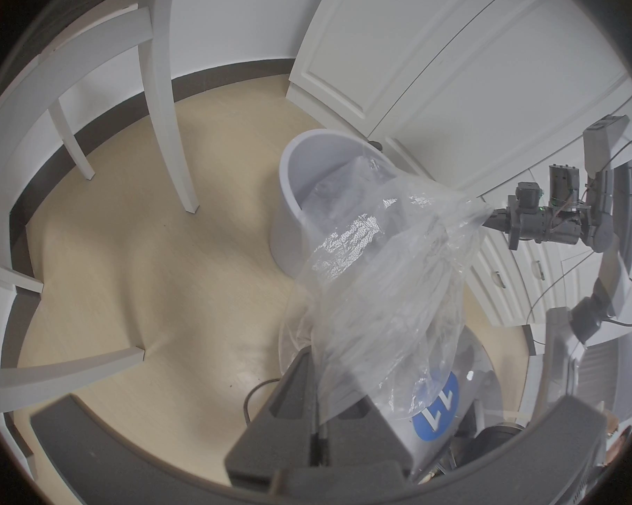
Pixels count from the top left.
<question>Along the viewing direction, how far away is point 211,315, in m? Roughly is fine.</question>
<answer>0.32 meters</answer>
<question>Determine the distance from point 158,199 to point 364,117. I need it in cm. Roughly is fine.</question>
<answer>66 centimeters</answer>
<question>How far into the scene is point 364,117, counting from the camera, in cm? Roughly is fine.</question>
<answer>52 centimeters</answer>
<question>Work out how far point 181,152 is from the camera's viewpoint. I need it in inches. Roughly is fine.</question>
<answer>9 inches</answer>
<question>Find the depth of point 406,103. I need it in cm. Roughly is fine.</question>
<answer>41 centimeters</answer>
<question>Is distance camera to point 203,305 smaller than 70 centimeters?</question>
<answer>Yes</answer>
